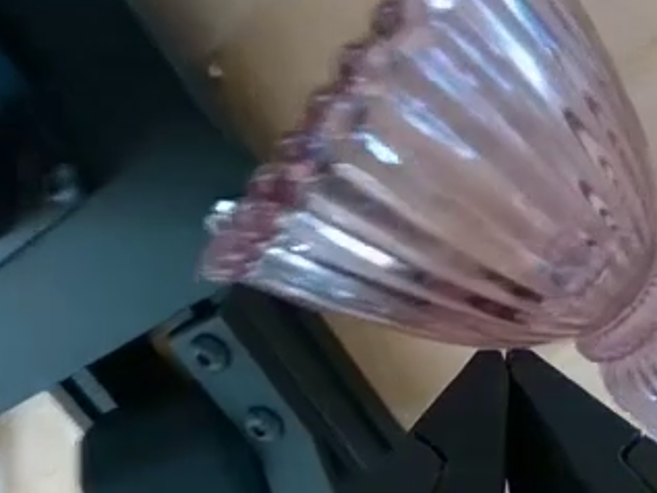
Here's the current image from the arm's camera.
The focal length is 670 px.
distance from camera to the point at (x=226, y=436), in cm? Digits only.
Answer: 15.5
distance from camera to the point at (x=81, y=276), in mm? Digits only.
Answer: 157
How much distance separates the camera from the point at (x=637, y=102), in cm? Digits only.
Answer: 11.4
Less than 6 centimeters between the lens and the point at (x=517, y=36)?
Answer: No
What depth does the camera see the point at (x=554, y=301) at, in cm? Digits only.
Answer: 9.3
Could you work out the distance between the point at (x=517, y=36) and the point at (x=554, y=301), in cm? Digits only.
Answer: 3.7
